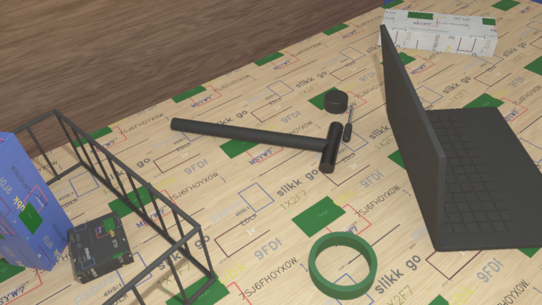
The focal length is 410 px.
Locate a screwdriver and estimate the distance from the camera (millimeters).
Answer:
[348,127], 763 millimeters

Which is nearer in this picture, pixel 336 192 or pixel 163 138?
pixel 336 192

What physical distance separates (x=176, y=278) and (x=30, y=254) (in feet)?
0.758

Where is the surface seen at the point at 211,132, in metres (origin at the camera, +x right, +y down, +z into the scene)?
(-0.112, -0.038, 0.771)

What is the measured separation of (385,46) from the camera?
0.661 meters

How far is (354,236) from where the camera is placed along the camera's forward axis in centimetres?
58.0

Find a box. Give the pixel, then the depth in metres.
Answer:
(441, 32), 0.940 metres

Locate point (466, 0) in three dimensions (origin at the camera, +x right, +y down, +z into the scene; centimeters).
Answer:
(54.7, -42.5, 114.6)

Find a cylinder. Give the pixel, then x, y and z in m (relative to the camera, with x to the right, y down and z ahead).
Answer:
(336, 101), at (0.127, -0.099, 0.802)

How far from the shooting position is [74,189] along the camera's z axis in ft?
2.323

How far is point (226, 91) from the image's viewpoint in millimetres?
892

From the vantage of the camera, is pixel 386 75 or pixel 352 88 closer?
pixel 386 75

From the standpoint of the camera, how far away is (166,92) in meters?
1.184

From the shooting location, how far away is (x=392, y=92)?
675mm

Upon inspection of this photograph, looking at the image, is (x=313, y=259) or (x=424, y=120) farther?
(x=313, y=259)

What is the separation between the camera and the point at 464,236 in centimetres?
58.5

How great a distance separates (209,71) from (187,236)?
841mm

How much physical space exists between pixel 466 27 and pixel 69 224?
91.7cm

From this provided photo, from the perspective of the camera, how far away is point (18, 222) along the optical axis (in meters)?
0.524

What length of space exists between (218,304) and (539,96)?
29.08 inches
